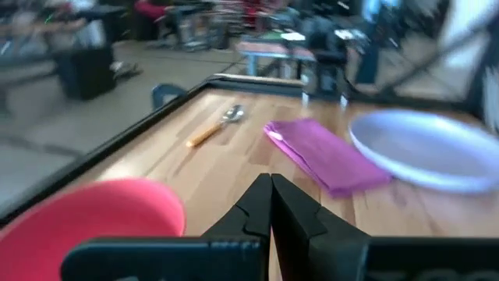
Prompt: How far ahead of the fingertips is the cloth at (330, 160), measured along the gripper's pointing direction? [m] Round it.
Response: 0.30 metres from the fingertips.

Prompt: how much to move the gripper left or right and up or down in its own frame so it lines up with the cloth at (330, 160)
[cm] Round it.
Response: Shift 12 centimetres right and 12 centimetres down.

